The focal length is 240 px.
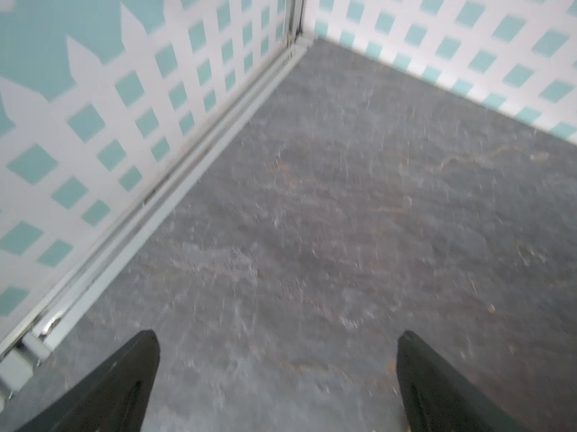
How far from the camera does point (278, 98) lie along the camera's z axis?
1.310 feet

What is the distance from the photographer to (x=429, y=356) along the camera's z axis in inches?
3.25

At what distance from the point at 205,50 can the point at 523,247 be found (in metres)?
0.499

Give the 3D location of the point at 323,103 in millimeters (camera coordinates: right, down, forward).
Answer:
(58, -178, 407)

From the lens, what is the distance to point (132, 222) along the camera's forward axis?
0.308m

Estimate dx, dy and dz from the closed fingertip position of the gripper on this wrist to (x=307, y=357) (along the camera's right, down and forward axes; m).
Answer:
(0.025, 0.087, 0.156)

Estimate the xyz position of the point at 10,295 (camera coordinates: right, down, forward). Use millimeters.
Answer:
(-301, 81, 243)

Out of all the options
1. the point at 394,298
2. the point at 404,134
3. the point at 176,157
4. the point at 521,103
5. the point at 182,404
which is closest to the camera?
the point at 182,404

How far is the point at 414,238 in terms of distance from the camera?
323 millimetres

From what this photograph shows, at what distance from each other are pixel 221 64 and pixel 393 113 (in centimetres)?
29.5

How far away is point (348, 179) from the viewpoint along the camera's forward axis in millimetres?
349

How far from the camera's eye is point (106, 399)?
6.7 centimetres

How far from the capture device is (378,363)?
258 millimetres

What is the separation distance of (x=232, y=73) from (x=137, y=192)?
0.252 m

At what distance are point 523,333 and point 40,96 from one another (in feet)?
1.739

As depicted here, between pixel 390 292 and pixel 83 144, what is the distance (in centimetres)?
37.2

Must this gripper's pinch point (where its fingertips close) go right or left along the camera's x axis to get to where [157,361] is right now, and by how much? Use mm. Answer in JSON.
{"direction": "left", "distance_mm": 47}

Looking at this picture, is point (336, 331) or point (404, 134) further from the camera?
point (404, 134)

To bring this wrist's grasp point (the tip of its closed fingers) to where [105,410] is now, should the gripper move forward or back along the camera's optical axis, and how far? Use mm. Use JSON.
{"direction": "back", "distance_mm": 29}

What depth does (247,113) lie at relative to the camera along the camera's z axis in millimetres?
383

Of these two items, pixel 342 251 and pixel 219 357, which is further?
pixel 342 251

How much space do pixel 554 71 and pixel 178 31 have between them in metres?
0.566

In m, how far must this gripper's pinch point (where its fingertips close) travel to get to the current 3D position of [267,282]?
0.184

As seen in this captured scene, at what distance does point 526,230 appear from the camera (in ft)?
1.145

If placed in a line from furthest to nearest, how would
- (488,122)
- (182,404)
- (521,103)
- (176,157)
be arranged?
(521,103)
(488,122)
(176,157)
(182,404)

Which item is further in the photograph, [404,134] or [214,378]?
[404,134]

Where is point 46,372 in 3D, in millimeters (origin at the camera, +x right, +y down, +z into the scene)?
(-231, 140, 218)
